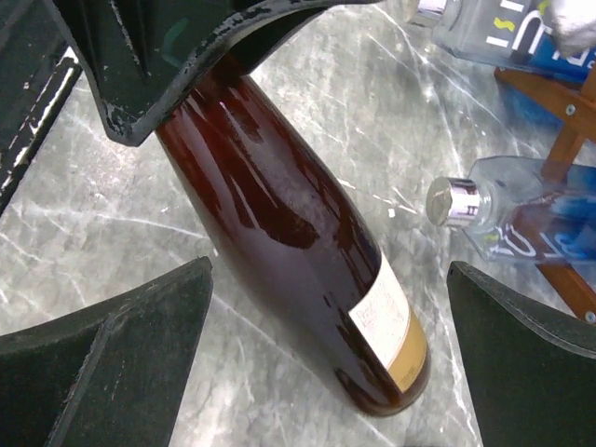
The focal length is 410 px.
(1) Distance between the silver cap seen at [454, 196] and the blue bottle seen at [534, 219] please
Use millimeters. Tell me briefly.
Solution: Roughly 57 mm in a straight line.
(2) Determine whether the silver cap seen at [454, 196] is narrower than 80 mm. Return a boolean.
Solution: True
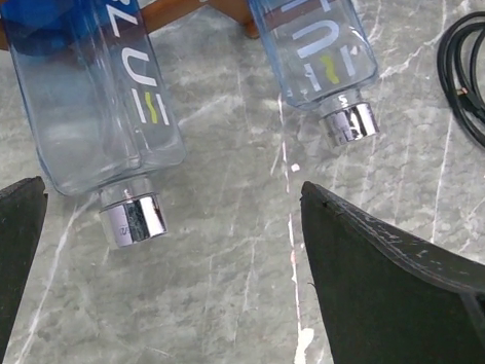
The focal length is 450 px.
(3) Distance between the silver cap seen at [135, 222] and the bottle seen at [105, 130] please
Use millimeters. Tell me briefly.
Solution: Roughly 50 mm in a straight line.
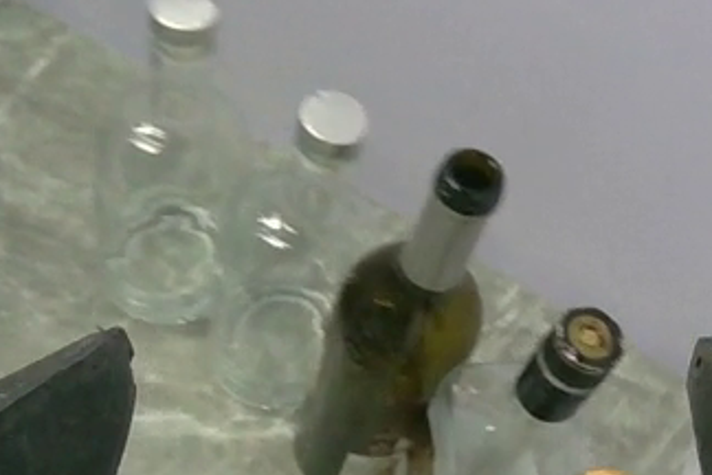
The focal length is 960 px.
(4) Distance between the whisky bottle seen at [482, 473] and the silver cap seen at [332, 119] please
Use millimeters. Tell me briefly.
Solution: Roughly 178 mm in a straight line.
